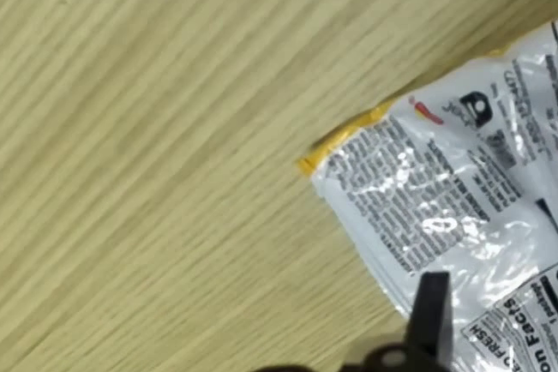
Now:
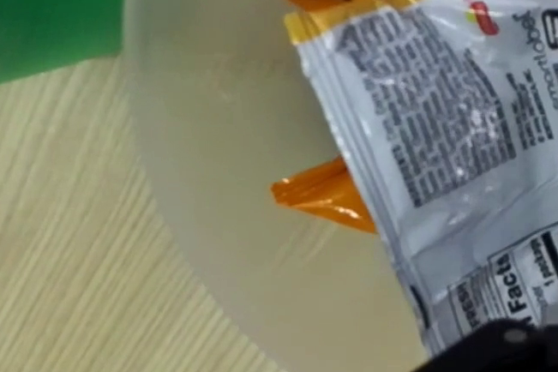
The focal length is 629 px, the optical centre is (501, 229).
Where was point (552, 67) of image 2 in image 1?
moved
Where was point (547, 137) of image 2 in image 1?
moved
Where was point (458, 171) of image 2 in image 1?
moved
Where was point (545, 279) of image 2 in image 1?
moved
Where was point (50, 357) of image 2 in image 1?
out of view
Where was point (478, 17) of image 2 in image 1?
moved
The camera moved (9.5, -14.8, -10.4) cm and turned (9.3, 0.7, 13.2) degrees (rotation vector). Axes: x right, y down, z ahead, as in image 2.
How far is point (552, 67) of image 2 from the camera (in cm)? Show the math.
In image 1: it moved, so can't triangulate
Estimated depth ≈ 15.3 cm
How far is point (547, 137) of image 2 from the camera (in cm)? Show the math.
In image 1: it moved, so can't triangulate
Estimated depth ≈ 15.6 cm
